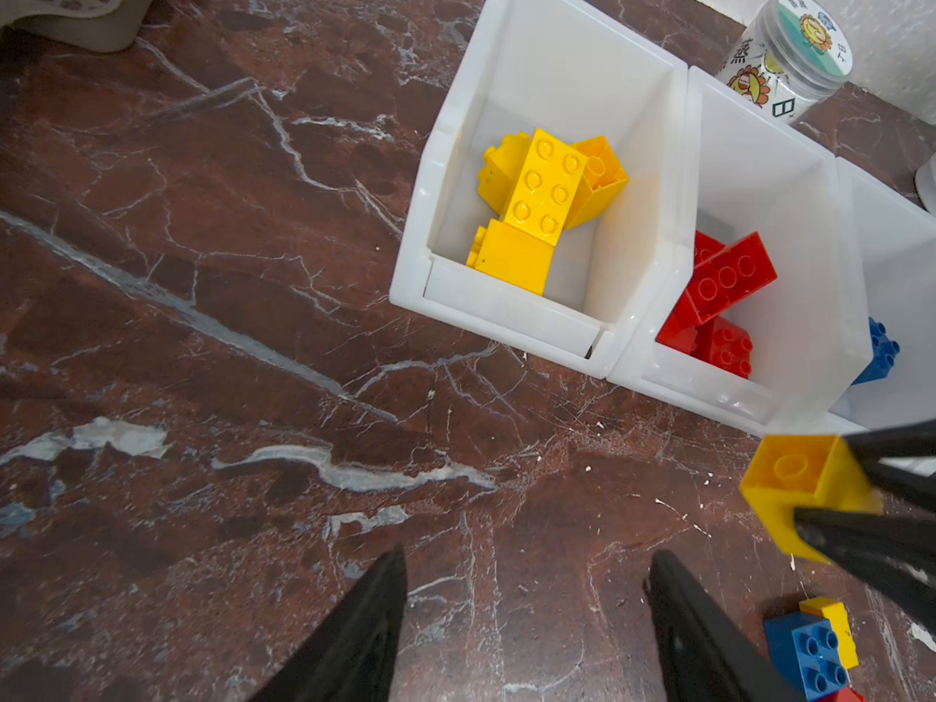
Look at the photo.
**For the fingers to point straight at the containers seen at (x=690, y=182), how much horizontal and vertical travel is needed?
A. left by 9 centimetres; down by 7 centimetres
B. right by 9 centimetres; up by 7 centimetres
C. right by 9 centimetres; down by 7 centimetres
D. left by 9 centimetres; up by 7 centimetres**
B.

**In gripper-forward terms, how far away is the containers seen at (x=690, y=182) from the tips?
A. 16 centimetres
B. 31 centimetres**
A.

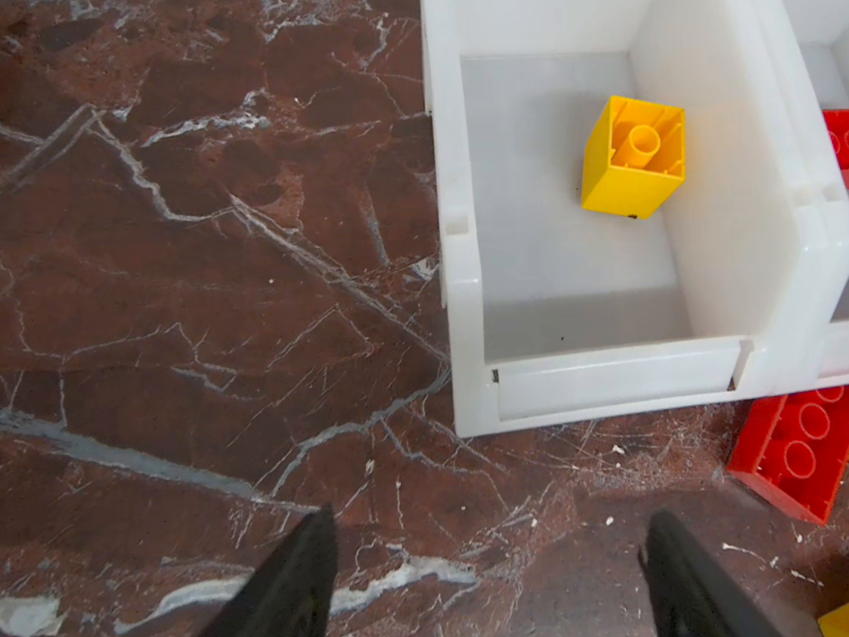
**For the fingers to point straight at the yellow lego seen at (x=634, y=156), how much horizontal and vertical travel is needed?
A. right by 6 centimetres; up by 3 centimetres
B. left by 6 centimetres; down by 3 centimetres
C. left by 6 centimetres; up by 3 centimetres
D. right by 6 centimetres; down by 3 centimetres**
A.

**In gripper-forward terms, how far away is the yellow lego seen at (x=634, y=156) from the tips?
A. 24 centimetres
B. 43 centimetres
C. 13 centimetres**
C.

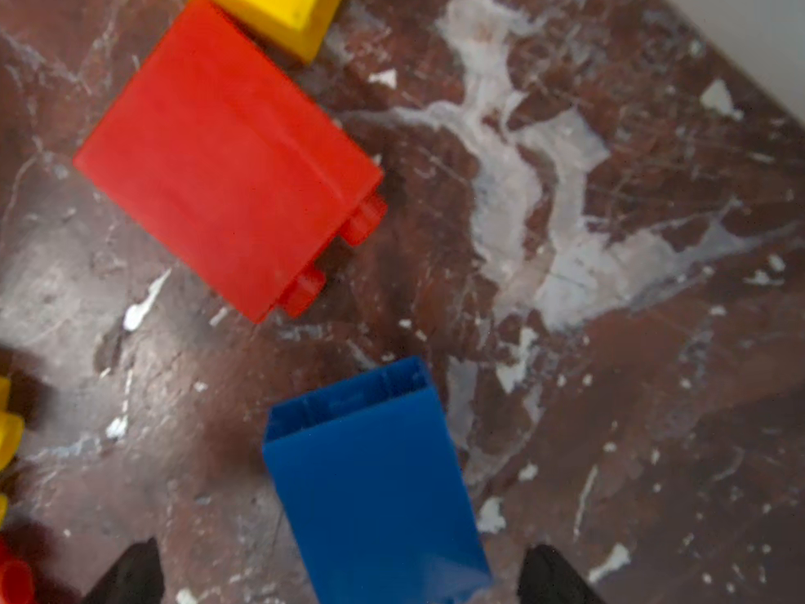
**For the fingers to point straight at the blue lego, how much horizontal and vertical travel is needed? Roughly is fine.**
right by 1 centimetre; up by 1 centimetre

